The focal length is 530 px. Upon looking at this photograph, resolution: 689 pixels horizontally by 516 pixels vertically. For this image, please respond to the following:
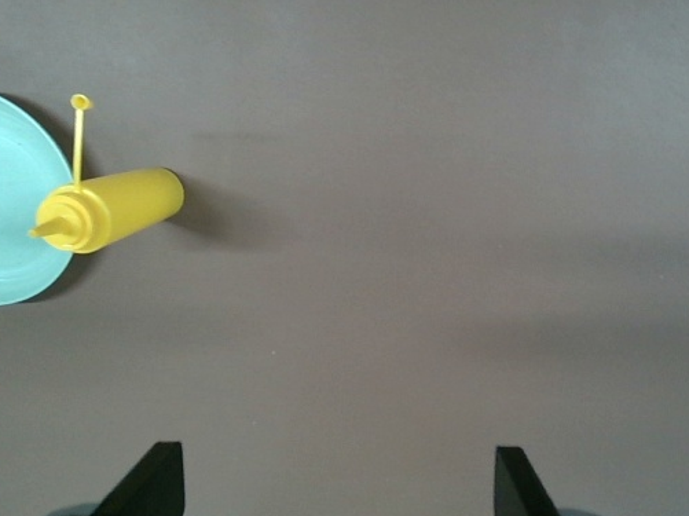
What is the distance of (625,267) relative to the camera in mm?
483

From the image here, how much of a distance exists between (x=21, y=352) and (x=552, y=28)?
59.6 centimetres

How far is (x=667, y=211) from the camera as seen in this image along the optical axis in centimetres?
46.7

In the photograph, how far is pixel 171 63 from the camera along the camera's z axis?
47.6 cm

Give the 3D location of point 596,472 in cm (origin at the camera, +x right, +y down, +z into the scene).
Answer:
(26.4, 22.5, 53.7)

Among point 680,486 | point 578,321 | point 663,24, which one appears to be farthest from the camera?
point 680,486

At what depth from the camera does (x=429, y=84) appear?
46.0 cm

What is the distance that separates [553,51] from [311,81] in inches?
8.26

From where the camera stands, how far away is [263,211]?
1.642 feet

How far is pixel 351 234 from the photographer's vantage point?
498mm

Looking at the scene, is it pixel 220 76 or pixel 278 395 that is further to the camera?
pixel 278 395

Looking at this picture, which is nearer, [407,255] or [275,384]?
[407,255]

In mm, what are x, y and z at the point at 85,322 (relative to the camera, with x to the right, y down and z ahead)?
(-257, 65, 546)

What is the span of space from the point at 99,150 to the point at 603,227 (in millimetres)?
468

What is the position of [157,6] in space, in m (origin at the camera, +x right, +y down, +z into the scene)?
(-0.159, -0.215, 0.466)

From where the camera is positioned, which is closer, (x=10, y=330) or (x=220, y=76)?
(x=220, y=76)

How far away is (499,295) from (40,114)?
0.454m

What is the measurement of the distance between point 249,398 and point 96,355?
0.526 feet

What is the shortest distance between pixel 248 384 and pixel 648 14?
499mm

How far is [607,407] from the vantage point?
518mm

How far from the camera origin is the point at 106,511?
0.118 metres

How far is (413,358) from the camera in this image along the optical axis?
0.524m

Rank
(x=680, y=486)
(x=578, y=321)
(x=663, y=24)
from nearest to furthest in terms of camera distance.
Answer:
1. (x=663, y=24)
2. (x=578, y=321)
3. (x=680, y=486)
